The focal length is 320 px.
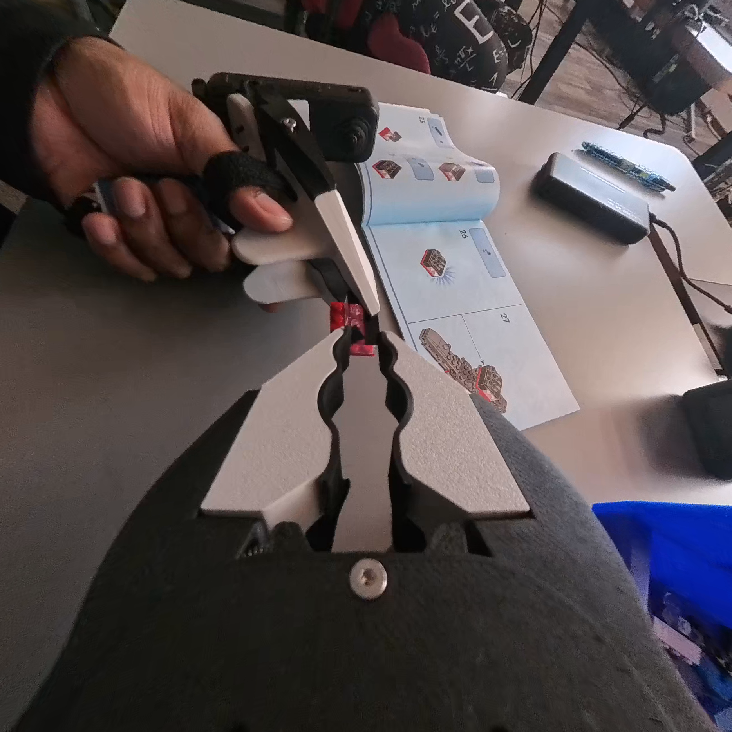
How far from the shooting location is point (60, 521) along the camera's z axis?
15.2 cm

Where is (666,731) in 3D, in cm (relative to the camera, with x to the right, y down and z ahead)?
(3.6, 4.4, 3.8)

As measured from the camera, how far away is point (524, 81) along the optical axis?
2198mm

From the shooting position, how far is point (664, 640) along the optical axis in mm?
185

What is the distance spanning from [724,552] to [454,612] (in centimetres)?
20.7

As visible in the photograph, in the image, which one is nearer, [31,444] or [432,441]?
[432,441]

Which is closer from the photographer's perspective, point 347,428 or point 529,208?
point 347,428

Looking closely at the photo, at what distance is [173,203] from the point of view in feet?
0.517

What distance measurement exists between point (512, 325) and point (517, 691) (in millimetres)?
260

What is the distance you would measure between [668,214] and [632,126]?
10.694 feet

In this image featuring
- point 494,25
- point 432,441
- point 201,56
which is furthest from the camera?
point 494,25

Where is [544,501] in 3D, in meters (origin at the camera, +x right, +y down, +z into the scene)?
(0.038, 0.029, 0.067)

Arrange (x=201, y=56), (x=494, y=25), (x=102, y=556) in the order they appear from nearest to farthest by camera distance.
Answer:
(x=102, y=556) < (x=201, y=56) < (x=494, y=25)

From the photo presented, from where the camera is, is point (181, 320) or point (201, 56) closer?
point (181, 320)

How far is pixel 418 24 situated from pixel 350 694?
123.8cm

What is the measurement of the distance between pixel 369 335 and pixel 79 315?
0.175 m

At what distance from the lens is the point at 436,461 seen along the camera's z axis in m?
0.075

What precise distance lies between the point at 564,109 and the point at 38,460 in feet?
11.033

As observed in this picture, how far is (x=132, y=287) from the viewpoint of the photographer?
0.203 meters

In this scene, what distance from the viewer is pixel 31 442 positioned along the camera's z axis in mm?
161

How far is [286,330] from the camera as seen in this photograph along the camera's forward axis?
21.7cm

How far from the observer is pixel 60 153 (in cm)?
15.0

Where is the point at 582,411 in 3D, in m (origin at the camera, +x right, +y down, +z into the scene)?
(0.173, 0.036, 0.250)
